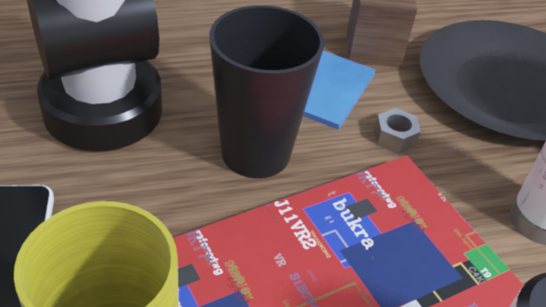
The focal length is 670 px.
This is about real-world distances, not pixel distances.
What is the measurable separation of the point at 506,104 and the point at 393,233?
0.206 m

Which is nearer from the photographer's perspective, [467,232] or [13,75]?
[467,232]

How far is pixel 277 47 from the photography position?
494 millimetres

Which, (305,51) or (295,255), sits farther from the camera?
(305,51)

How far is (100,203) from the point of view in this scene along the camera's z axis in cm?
34.1

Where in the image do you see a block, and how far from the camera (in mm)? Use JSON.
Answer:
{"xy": [381, 21], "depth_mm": 590}

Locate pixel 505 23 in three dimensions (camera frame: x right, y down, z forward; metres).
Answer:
(0.227, -0.127, 0.656)

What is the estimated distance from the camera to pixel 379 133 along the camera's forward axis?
54.1 cm

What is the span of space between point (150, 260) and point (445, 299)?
19.1cm

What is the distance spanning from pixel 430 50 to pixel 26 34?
1.222 ft

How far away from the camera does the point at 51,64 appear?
17.78 inches

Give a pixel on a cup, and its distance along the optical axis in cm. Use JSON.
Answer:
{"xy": [261, 95], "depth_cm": 43.9}

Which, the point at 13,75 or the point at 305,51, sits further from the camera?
the point at 13,75

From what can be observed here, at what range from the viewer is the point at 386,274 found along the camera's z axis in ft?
1.432

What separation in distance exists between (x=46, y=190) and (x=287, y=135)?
0.176 meters

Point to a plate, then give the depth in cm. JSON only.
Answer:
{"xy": [505, 75], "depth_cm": 62.3}

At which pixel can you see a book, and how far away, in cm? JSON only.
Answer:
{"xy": [345, 267], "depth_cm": 43.8}

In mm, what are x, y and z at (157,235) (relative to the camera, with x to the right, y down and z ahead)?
(-59, 42, 340)

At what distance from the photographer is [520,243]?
1.599 ft

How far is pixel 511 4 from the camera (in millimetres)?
720

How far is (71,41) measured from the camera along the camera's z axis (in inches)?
17.57
